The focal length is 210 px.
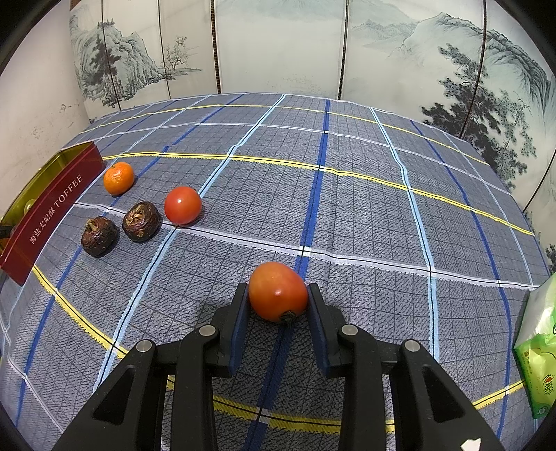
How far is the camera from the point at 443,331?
0.340ft

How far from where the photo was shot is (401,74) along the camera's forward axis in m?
0.48

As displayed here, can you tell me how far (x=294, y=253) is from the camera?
0.488 feet

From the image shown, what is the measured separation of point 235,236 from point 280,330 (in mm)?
77

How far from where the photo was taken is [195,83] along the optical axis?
779 millimetres

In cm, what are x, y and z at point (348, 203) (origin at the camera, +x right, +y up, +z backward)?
(6.4, 2.9, -18.2)

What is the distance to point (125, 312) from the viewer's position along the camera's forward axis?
11.6 cm

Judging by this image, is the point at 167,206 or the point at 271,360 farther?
the point at 167,206

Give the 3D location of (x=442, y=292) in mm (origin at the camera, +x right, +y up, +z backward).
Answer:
(127, -44, -122)

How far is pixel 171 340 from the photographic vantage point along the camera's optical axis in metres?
0.11

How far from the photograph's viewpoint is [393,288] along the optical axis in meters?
0.13

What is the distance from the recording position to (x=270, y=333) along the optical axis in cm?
11.3

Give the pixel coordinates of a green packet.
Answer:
[536, 354]

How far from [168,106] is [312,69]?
532 millimetres

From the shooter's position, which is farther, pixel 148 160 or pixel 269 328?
pixel 148 160

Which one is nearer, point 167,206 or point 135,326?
point 135,326

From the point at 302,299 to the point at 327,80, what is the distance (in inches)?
32.59

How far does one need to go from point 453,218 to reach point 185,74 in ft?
3.89

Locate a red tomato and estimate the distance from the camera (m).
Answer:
(278, 294), 0.099 m

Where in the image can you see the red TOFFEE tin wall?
(51, 214)

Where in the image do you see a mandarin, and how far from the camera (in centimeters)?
(119, 177), 18.2 centimeters
